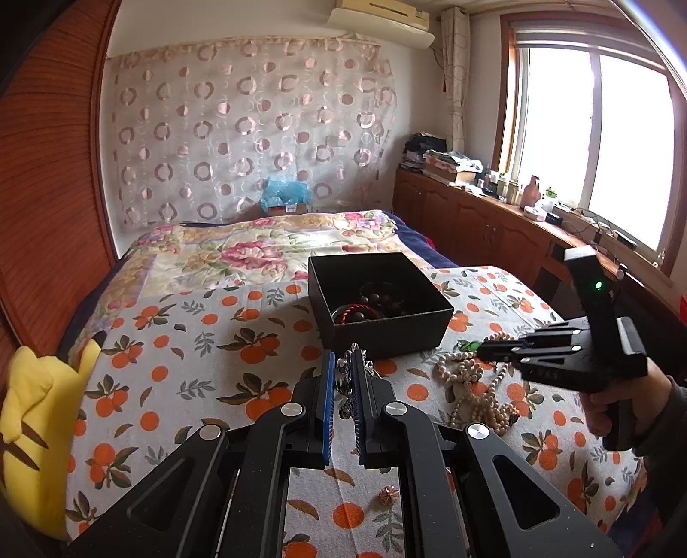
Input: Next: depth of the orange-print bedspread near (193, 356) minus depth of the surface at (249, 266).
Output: Roughly -0.72 m
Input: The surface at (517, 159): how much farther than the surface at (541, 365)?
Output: Roughly 1.38 m
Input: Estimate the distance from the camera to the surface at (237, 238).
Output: Roughly 1.18 m
